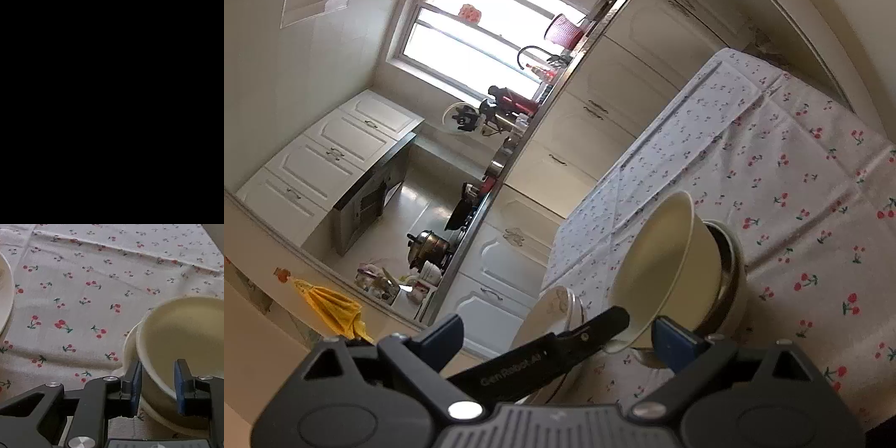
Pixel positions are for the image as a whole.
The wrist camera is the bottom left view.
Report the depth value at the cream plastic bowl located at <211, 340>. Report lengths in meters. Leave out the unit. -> 0.186
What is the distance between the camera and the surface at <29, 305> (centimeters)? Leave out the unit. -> 23.1
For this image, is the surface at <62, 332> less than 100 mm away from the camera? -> No
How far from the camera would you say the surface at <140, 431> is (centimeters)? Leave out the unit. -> 18.2
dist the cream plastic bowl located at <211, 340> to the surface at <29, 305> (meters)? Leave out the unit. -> 0.156
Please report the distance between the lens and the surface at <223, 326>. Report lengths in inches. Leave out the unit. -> 7.2
